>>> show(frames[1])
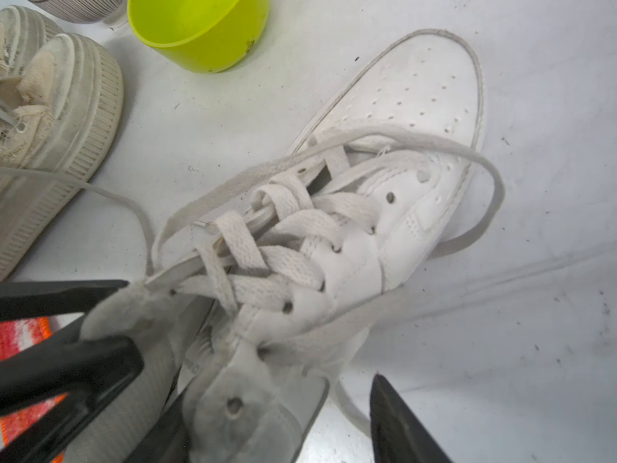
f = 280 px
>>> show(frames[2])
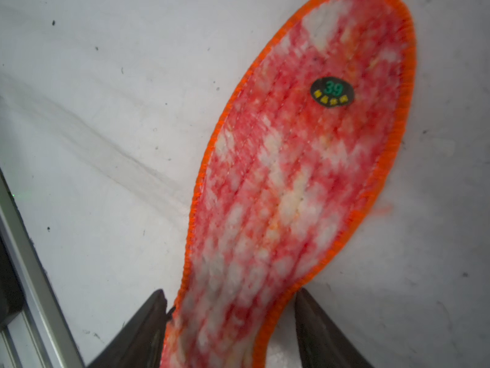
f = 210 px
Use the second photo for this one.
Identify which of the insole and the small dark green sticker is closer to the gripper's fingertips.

insole

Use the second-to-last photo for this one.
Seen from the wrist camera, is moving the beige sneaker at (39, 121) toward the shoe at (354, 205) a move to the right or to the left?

right

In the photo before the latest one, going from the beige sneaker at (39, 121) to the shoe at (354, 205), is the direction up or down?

down

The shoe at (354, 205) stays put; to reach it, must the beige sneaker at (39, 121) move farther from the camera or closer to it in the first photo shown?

closer

